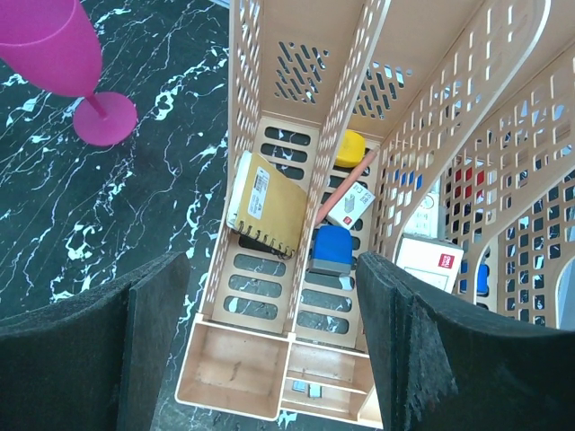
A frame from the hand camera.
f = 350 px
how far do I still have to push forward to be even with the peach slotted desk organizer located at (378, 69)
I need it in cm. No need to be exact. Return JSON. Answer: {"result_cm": 24}
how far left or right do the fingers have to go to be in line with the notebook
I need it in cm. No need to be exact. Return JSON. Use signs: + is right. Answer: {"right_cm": -1}
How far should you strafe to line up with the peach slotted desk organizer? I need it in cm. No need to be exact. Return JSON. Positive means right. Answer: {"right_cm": 10}
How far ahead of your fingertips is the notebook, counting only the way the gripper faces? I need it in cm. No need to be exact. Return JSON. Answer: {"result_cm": 15}
